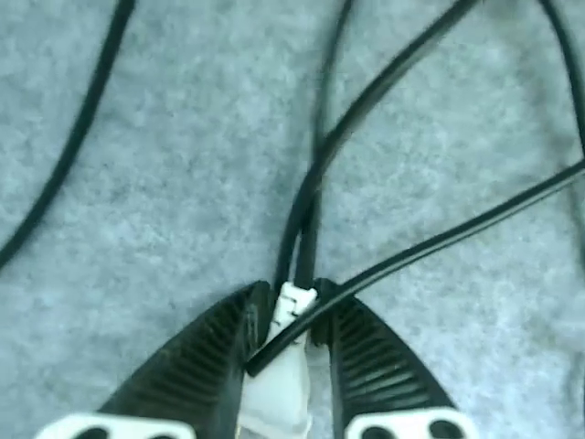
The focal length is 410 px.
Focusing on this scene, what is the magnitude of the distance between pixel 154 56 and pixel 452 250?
10.6 cm

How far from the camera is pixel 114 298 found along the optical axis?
0.126 m

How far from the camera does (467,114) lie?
12.7 centimetres

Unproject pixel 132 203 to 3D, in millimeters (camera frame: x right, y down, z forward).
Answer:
(-51, -5, 124)

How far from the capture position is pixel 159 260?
0.126 metres

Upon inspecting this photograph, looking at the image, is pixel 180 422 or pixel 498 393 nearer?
pixel 180 422

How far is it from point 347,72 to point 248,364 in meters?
0.088

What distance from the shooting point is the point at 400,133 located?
0.126 m

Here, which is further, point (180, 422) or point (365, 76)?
point (365, 76)

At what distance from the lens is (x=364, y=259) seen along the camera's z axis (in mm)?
130

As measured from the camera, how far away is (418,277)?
0.130m

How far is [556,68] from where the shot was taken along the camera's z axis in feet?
0.417

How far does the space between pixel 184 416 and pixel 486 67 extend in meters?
0.124

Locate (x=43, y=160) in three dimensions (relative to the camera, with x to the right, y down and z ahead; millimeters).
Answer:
(-76, -17, 121)

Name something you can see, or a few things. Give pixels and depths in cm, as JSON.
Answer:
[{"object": "white plug", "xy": [277, 380], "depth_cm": 11.0}]

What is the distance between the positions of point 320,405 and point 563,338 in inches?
3.24

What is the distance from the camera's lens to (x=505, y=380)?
0.444ft
